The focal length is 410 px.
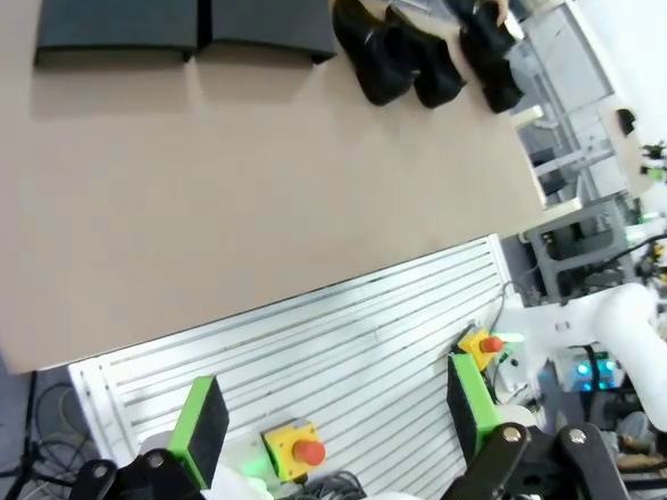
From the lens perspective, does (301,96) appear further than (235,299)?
Yes

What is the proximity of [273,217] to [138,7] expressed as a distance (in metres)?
0.341

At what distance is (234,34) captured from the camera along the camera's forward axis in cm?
50.6

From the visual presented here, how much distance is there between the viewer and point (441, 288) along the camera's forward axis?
36.17 inches

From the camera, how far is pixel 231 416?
58.5cm

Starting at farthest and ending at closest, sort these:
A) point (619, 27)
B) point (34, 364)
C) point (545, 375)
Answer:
point (619, 27)
point (545, 375)
point (34, 364)

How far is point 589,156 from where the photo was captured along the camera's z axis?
2.262m

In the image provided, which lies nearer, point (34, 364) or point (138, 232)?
point (34, 364)

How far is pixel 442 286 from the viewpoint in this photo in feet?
3.018

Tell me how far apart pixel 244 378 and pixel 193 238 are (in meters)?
0.257

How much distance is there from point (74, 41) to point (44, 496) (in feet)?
4.071

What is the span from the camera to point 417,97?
2.687 feet

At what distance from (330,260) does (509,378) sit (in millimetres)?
648

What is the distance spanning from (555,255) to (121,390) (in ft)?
9.128

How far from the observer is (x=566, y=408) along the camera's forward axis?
8.250 ft

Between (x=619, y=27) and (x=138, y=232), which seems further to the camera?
(x=619, y=27)

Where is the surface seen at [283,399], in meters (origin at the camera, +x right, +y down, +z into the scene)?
(-0.082, 0.245, 0.644)

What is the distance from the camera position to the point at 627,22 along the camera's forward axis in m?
2.622

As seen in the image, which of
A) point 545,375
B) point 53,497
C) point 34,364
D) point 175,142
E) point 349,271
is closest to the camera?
point 34,364

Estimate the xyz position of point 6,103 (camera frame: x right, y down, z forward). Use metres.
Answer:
(-0.400, -0.181, 0.366)

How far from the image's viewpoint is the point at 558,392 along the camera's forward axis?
8.166 ft

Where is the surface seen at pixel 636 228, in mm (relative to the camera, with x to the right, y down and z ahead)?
(1812, -135, 1991)

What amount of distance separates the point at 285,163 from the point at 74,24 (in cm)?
35.4
